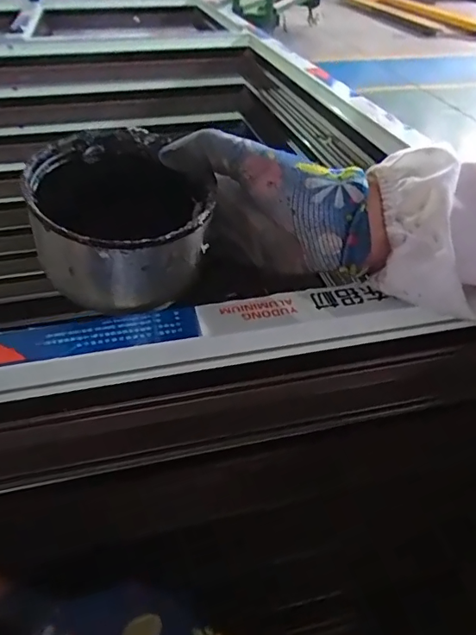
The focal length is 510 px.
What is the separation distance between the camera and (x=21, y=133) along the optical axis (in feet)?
1.040

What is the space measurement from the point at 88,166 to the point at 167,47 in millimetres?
768

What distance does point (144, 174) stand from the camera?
318 millimetres

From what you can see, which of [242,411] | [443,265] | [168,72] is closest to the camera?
[443,265]

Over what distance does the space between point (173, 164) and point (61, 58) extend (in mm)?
813

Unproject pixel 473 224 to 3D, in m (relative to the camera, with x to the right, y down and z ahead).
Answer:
(0.122, -0.048, 0.262)

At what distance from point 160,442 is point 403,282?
0.165 m

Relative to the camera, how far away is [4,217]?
0.447 meters

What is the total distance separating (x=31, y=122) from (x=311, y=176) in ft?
0.575

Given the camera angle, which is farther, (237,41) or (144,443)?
(237,41)

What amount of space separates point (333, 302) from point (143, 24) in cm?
142.7

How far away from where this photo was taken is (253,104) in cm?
106.6

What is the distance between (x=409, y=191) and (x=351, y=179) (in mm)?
32

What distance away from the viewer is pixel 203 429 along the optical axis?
302 millimetres

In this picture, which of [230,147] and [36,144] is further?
[36,144]

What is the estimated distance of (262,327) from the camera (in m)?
0.263

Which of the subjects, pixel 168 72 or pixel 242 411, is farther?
pixel 168 72

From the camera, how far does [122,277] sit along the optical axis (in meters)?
0.258

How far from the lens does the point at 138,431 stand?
29.3 centimetres

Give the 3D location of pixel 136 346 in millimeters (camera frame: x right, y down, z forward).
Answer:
(-50, 14, 251)

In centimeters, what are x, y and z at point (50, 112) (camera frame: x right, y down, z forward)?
(-11.2, -12.3, 30.3)

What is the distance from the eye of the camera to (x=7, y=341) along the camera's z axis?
0.831ft

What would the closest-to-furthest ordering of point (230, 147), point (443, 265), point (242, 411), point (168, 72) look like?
point (443, 265) → point (230, 147) → point (242, 411) → point (168, 72)
